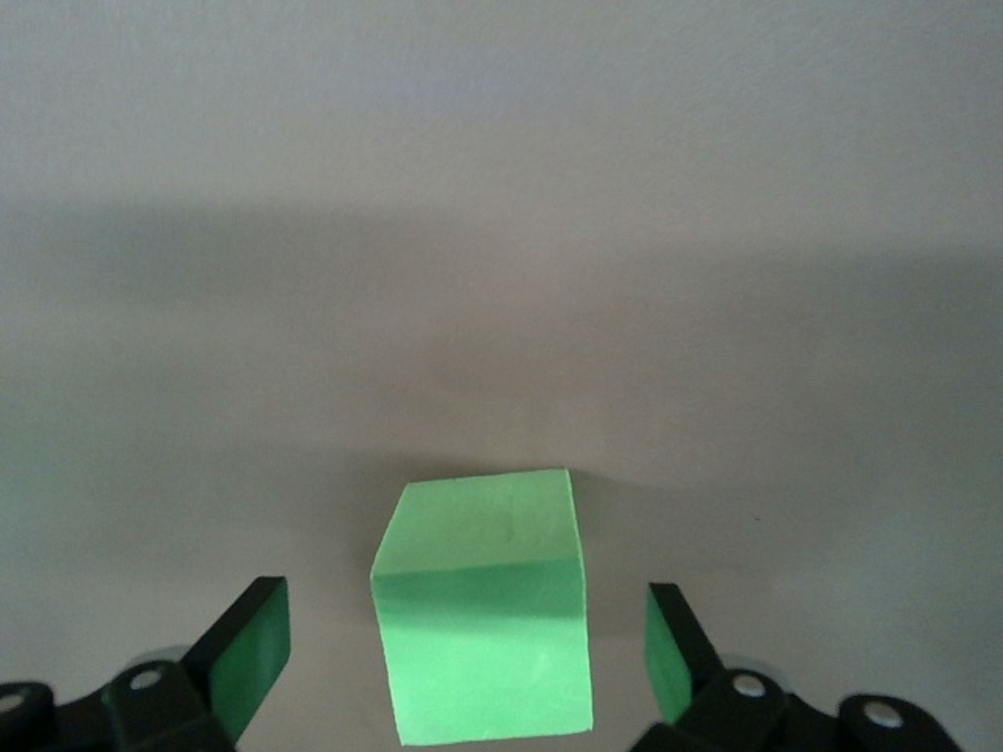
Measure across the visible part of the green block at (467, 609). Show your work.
True size ~ 5.7 cm
Opposite edges: (377, 618), (585, 599)
Apparent size = sqrt((585 - 377)**2 + (618 - 599)**2) = 209 px
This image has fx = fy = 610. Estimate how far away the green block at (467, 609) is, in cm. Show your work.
Depth = focal length * true size / apparent size = 610 * 5.7 / 209 = 16.6 cm
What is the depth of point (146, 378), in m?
0.210
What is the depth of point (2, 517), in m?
0.239
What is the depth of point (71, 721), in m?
0.100
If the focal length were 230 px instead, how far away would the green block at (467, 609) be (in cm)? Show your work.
Depth = focal length * true size / apparent size = 230 * 5.7 / 209 = 6.3 cm
